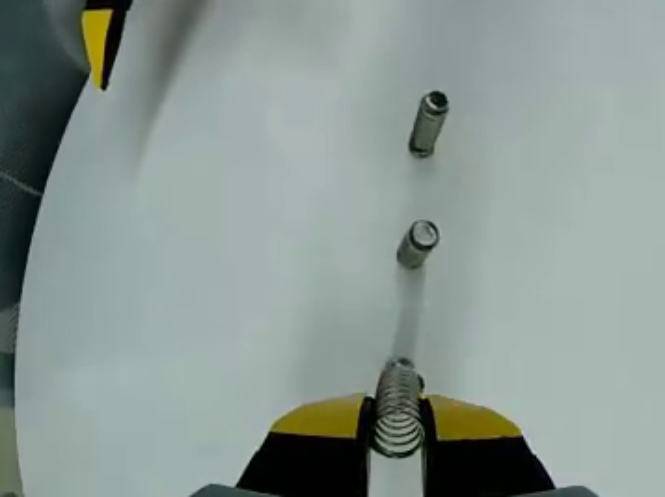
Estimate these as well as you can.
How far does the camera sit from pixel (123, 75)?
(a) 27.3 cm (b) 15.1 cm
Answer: (a) 27.3 cm
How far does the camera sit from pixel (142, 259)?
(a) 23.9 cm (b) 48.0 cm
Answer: (a) 23.9 cm
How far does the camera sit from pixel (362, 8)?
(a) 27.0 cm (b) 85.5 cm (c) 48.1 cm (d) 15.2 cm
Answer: (a) 27.0 cm
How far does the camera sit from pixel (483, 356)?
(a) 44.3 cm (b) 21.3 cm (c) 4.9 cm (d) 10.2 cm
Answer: (b) 21.3 cm
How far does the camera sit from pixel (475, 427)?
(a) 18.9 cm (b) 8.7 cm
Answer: (b) 8.7 cm
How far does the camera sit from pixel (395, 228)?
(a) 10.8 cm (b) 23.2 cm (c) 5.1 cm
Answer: (b) 23.2 cm
